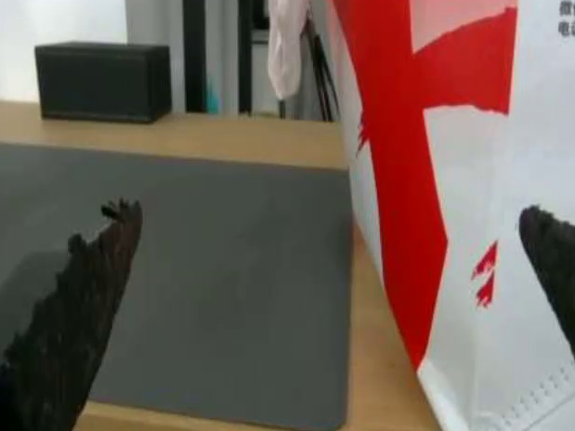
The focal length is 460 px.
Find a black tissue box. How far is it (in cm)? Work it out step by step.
Pixel: (91, 81)
Edges: (38, 79), (170, 85)
Size in pixels = sqrt((170 - 38)**2 + (85 - 79)**2) = 132 px
True size ~ 22.7 cm
Depth = focal length * true size / size in pixels = 460 * 22.7 / 132 = 79.1 cm
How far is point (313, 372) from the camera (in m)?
0.303
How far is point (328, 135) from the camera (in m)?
0.778
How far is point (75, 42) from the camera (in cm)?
86.1
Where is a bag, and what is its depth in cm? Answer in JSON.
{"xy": [533, 39], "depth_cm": 18.8}
